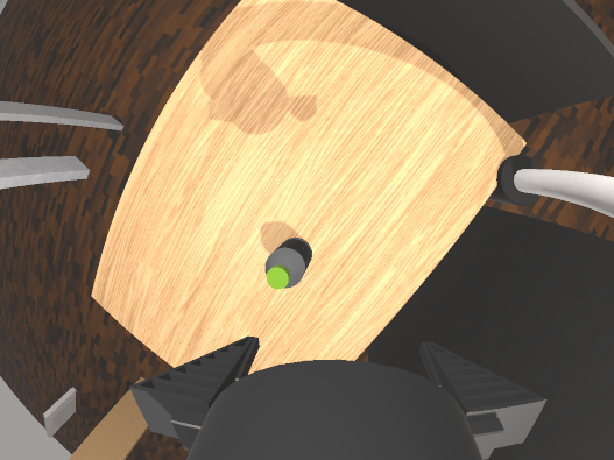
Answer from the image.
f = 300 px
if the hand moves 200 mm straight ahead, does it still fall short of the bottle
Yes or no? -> Yes
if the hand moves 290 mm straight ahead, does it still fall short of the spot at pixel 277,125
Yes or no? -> Yes
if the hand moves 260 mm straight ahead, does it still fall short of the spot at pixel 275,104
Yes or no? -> Yes
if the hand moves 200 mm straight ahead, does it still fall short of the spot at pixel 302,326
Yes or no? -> Yes
